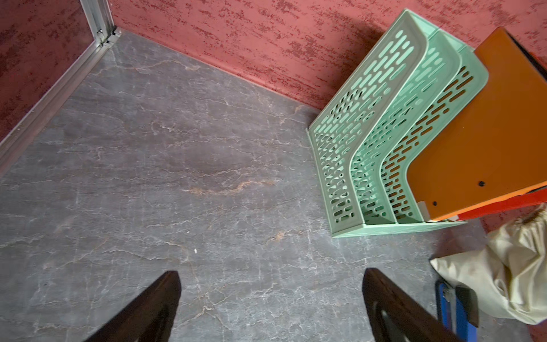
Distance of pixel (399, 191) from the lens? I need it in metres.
Roughly 0.433 m.
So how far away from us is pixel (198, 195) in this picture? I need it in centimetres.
Depth: 32.8 cm.
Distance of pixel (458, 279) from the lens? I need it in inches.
It's roughly 16.8 in from the lens.
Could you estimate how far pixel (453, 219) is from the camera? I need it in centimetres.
Looks like 42.0 cm.
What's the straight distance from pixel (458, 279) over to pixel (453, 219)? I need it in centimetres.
It comes to 12.9 cm.
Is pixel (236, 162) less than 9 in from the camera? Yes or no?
No.
